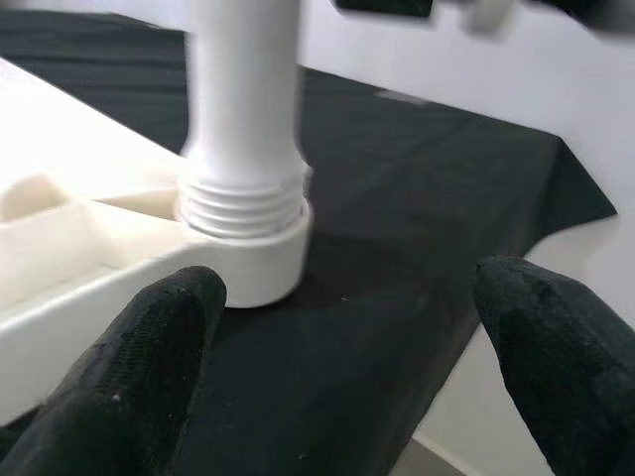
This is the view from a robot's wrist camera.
In the real scene, the surface at <557, 445> and the surface at <573, 208> are separated by 0.48 metres, point to point.
Of the surface at <286, 200> and the surface at <476, 275>, the one sitting further away is the surface at <286, 200>.
From the lens, the surface at <380, 363> is about 0.20 metres away.
The camera is separated from the surface at <439, 227> by 0.29 metres.
From the lens, the surface at <557, 445> is about 0.07 metres away.
A straight line from the surface at <380, 363> to the surface at <476, 275> would be 0.11 metres long.
The camera sees the surface at <573, 208> at a depth of 0.47 metres.
